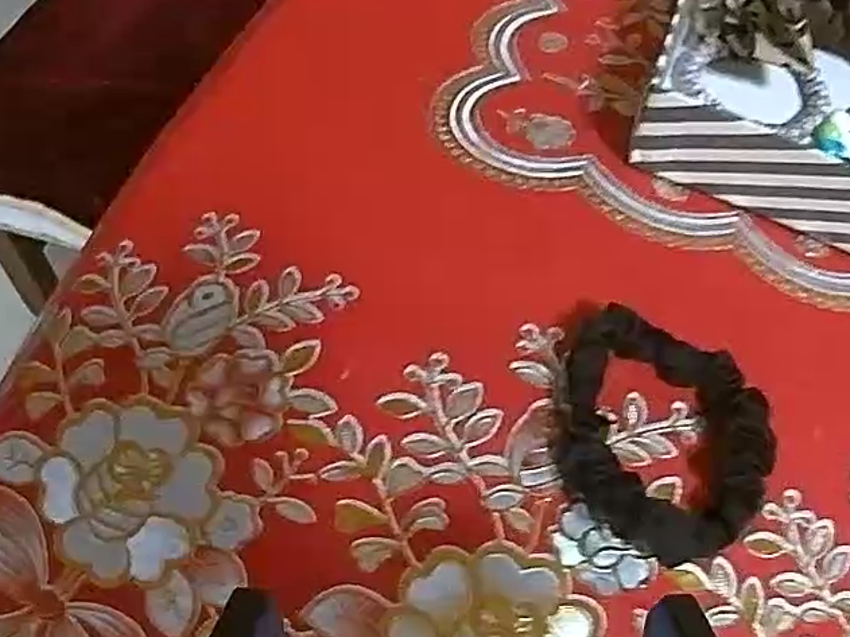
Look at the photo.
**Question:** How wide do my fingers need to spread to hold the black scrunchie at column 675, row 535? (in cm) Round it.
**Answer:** Something like 6 cm.

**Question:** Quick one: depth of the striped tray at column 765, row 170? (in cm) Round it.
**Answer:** Maybe 23 cm.

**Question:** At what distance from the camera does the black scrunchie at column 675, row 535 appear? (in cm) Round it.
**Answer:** Maybe 20 cm.

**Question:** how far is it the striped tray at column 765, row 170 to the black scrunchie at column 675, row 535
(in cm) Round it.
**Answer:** roughly 12 cm

